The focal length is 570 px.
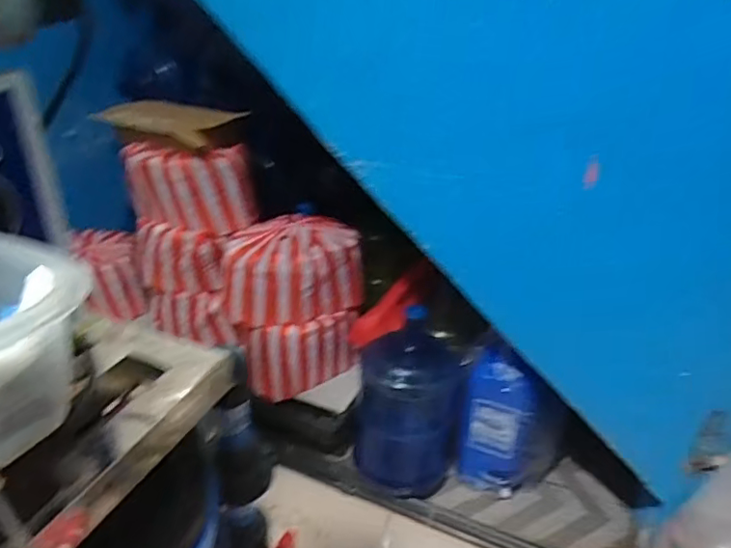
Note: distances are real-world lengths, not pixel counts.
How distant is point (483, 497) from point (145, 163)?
126.4cm

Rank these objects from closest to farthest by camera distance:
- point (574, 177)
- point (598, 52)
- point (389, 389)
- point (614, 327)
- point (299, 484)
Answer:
1. point (598, 52)
2. point (574, 177)
3. point (614, 327)
4. point (389, 389)
5. point (299, 484)

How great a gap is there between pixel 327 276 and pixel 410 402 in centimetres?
39.4

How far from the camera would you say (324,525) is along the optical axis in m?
1.438

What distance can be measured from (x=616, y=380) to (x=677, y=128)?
511mm

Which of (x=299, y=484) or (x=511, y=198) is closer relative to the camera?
(x=511, y=198)

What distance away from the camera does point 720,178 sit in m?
0.944

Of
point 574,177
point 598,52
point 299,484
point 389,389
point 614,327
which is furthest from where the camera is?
point 299,484

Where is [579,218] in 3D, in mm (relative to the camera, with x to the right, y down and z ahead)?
(400, -104, 1073)

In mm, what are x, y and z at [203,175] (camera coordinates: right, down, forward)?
(-435, -265, 1536)

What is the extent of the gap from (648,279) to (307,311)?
0.837m

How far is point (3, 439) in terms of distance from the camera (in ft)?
0.741

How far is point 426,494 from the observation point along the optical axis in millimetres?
1528

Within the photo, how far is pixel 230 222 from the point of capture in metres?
1.614

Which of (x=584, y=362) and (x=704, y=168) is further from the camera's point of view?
(x=584, y=362)

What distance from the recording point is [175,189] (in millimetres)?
1526

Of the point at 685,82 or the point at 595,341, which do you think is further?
the point at 595,341

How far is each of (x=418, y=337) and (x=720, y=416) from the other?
2.064 ft

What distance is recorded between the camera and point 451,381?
140.0 centimetres

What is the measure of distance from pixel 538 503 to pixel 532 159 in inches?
37.98

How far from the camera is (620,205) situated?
40.11 inches

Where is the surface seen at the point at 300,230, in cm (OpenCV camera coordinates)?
(-16.7, -11.2, 146.7)

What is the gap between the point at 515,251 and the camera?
114.9 centimetres
